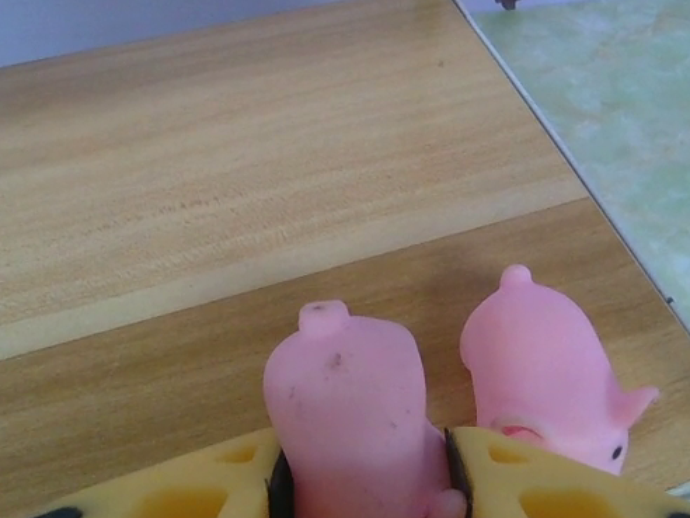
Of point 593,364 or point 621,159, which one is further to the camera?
point 621,159

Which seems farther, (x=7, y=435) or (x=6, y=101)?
(x=6, y=101)

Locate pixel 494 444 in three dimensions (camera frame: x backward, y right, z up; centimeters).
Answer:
(-8.2, 2.2, -2.8)

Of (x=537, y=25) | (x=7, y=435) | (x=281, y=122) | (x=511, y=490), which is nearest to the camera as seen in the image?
(x=511, y=490)

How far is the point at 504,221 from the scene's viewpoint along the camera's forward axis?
0.518 ft

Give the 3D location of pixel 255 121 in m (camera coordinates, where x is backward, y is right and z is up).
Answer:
(-0.182, -0.029, 0.045)

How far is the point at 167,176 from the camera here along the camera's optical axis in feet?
0.560

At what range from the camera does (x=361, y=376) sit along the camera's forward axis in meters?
0.079

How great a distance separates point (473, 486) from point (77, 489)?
0.094m

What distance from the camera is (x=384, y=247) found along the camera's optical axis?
0.507 feet

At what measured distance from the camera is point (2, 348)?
0.465 ft

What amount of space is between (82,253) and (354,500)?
4.53 inches

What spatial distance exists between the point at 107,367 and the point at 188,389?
0.022 metres

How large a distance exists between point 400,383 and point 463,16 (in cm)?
17.5

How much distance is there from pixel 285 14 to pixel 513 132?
0.334ft

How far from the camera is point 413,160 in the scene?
0.562ft

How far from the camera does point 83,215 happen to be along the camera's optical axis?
164 mm

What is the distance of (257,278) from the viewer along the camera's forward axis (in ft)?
0.493

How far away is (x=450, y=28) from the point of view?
0.206 meters

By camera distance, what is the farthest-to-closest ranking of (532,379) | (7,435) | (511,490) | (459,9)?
1. (459,9)
2. (7,435)
3. (532,379)
4. (511,490)

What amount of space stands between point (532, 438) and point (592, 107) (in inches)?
14.69

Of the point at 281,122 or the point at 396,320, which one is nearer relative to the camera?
the point at 396,320

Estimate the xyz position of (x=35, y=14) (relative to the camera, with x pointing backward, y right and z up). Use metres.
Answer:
(-0.408, -0.229, 0.181)
